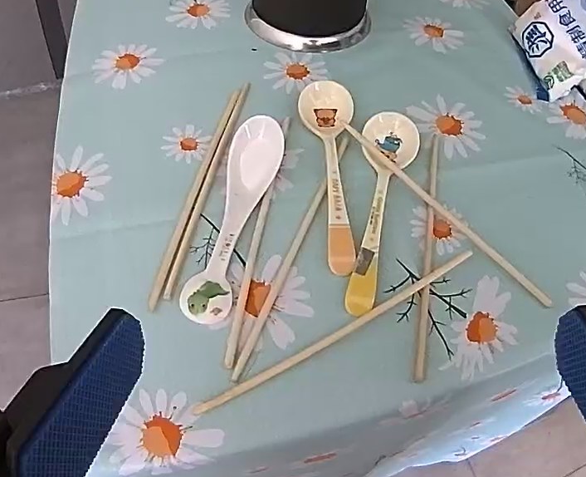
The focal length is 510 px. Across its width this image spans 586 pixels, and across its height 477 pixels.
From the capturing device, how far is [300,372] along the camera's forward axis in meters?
0.278

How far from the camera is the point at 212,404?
0.864 feet

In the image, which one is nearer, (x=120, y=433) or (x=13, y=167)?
(x=120, y=433)

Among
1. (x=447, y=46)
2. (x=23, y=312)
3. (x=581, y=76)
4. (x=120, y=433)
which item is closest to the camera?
(x=120, y=433)

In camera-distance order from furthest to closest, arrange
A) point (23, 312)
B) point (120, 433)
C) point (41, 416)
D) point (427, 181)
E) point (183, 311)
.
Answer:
1. point (23, 312)
2. point (427, 181)
3. point (183, 311)
4. point (120, 433)
5. point (41, 416)

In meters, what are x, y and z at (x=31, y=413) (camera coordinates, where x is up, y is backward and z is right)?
(-0.031, -0.076, -0.045)

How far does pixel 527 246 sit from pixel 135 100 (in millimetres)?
316

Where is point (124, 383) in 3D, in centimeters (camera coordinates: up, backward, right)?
(-3.2, -10.5, -3.7)

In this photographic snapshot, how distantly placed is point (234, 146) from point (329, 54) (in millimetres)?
153

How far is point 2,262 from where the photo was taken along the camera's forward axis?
1276 mm

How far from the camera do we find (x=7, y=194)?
139.3 cm

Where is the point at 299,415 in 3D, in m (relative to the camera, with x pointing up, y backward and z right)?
(-0.095, -0.264, 0.002)

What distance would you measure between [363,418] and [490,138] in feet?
0.805

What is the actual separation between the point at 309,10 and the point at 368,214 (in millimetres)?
193

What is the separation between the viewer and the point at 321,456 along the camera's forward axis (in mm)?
304

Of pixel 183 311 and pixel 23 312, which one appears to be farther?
pixel 23 312

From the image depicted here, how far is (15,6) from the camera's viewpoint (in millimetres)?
1316

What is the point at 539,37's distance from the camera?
1.381ft

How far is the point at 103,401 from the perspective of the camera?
95mm

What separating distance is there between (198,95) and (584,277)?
322 mm

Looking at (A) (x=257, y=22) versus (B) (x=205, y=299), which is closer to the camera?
(B) (x=205, y=299)

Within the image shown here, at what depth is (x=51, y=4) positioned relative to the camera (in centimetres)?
135.6

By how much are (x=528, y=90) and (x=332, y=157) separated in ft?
0.713
